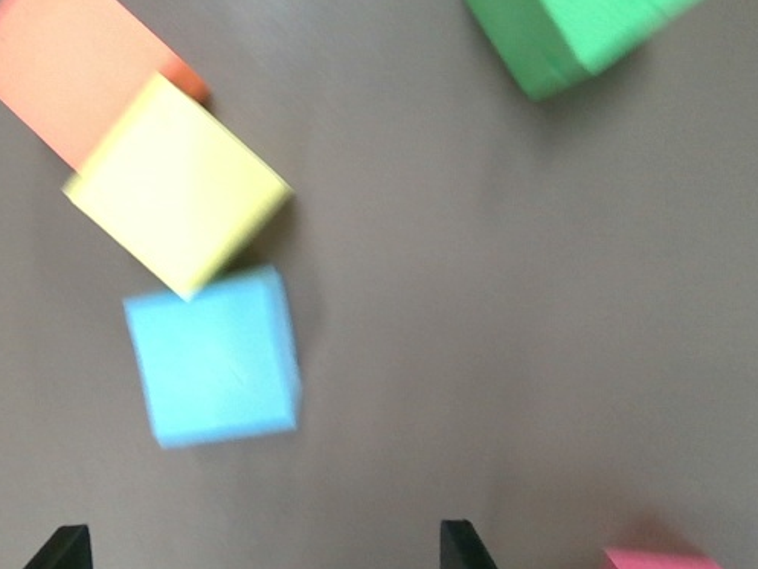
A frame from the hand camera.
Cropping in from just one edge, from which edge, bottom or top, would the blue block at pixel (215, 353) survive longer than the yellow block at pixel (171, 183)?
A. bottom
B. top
B. top
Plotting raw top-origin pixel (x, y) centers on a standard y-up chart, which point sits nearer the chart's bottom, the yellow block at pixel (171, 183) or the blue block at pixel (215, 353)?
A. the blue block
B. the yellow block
B. the yellow block
